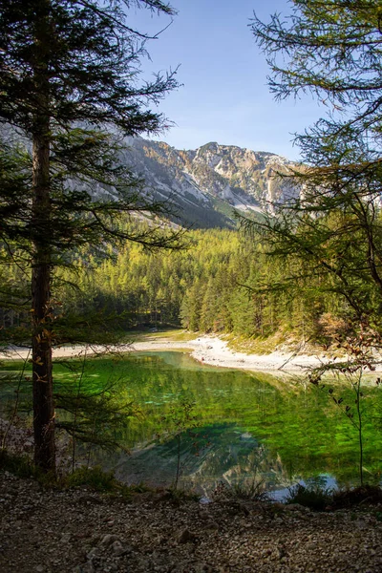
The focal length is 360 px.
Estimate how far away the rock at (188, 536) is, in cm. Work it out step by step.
Edge pixels: (177, 538), (196, 538)
Physical size ≈ 19.8 cm
Size in pixels = 196 - 177 = 19 px
Depth = focal length * physical size / size in pixels = 360 * 19.8 / 19 = 375.2 cm
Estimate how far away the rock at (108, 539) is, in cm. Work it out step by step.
Edge pixels: (101, 544), (117, 536)
Physical size ≈ 18.0 cm
Size in pixels = sqrt((117 - 101)^2 + (544 - 536)^2) = 18 px
Depth = focal length * physical size / size in pixels = 360 * 18.0 / 18 = 360.0 cm
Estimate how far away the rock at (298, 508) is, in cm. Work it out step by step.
Edge pixels: (285, 506), (310, 510)
Physical size ≈ 32.2 cm
Size in pixels = sqrt((310 - 285)^2 + (510 - 506)^2) = 25 px
Depth = focal length * physical size / size in pixels = 360 * 32.2 / 25 = 463.7 cm
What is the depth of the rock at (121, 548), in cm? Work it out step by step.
Edge pixels: (112, 549), (128, 549)
Physical size ≈ 14.9 cm
Size in pixels = 128 - 112 = 16 px
Depth = focal length * physical size / size in pixels = 360 * 14.9 / 16 = 335.2 cm
